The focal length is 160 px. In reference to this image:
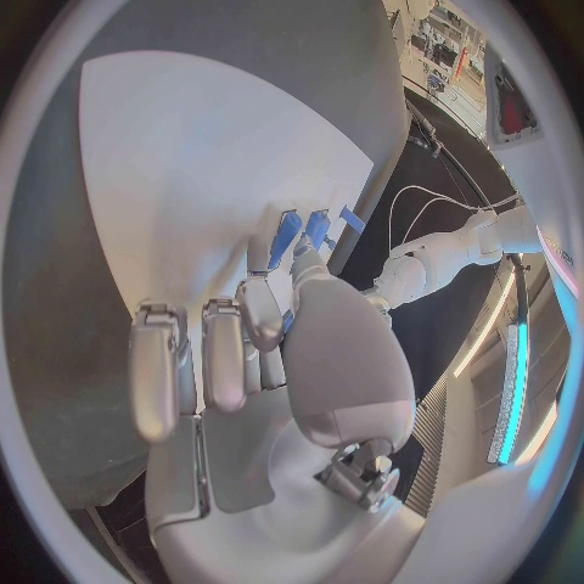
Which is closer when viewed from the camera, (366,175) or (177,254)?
(177,254)

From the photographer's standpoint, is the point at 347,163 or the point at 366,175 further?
the point at 366,175

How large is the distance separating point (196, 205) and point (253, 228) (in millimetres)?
52

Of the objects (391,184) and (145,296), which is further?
(391,184)

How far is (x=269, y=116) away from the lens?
75 millimetres

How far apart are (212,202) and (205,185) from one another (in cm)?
1.0

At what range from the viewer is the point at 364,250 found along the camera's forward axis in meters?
0.723

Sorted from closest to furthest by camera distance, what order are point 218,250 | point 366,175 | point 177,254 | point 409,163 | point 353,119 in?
point 177,254
point 218,250
point 353,119
point 366,175
point 409,163

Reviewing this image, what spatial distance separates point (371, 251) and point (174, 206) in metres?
0.793

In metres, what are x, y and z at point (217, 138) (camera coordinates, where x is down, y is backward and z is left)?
(-0.060, -0.063, 0.034)

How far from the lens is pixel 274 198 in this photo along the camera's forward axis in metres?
0.121

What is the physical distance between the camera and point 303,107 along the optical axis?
8.6cm

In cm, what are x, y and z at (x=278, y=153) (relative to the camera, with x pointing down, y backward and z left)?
(-7.5, -9.7, 0.5)

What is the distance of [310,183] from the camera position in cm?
14.6

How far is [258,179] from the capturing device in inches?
3.86

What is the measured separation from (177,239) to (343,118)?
0.559ft

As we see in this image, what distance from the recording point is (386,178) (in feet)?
1.478

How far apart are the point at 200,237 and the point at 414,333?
114.1 centimetres

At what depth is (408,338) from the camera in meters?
0.848

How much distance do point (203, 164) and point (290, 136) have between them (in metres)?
0.064

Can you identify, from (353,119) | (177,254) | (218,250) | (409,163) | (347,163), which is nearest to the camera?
(177,254)

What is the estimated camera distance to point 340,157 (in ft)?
0.517

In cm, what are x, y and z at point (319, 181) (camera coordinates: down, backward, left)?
(-9.2, -15.5, -3.5)
